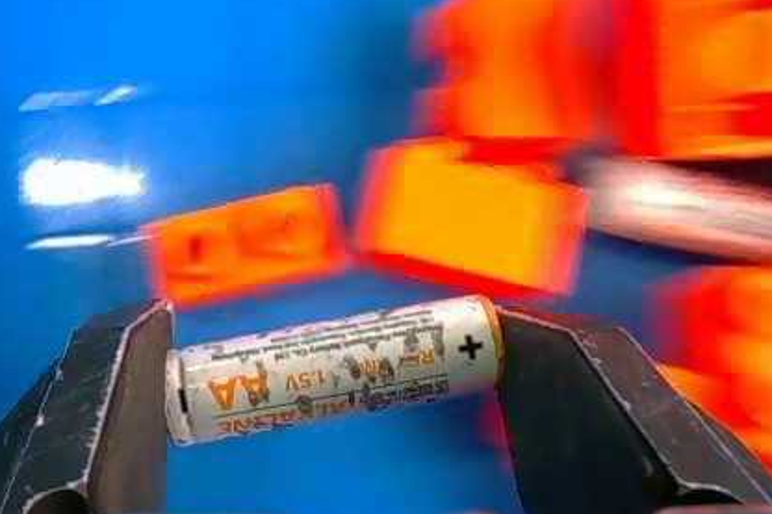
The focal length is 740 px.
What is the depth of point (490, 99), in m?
0.13
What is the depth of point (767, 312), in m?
0.12
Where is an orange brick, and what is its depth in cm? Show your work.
Location: (242, 247)
Edge pixels: (236, 202), (255, 287)
Size in the image = √((255 − 236)² + (287 − 202)²) = 87 px
Actual size ≈ 1.5 cm
Distance = focal length × actual size / size in the image = 740 × 1.5 / 87 = 12.8 cm
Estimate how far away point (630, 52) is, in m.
0.13
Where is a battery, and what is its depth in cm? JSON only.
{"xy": [379, 360], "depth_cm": 10.1}
